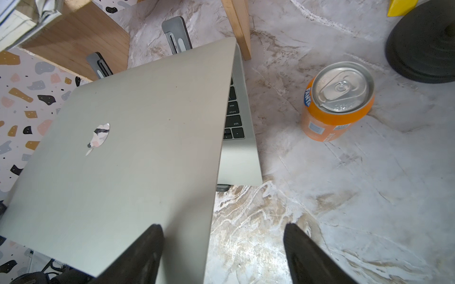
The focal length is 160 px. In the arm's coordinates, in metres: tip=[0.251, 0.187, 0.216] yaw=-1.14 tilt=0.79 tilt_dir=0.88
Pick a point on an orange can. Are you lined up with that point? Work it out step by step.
Orange can: at (337, 100)
Going straight down, the gripper lands at: (272, 198)
Offset right in the image ~ 0.086 m
Offset up in the image ~ 0.104 m
Image right, in the arm's axes = (cos(yaw), sin(yaw)) = (cos(-1.14), sin(-1.14)) = (0.418, -0.909)
Image up, in the arm's axes = (-sin(yaw), cos(yaw)) = (0.909, 0.418)
Move = offset right * image right + offset up * image up = 0.086 * (0.418, -0.909) + 0.104 * (0.909, 0.418) = (0.130, -0.035) m
New position = tip + move = (0.251, 0.187) + (0.130, -0.035) = (0.381, 0.152) m
Distance to move = sqrt(0.130**2 + (-0.035)**2) = 0.135 m
Lined up (within 0.02 m)? 0.135 >= 0.02, so no
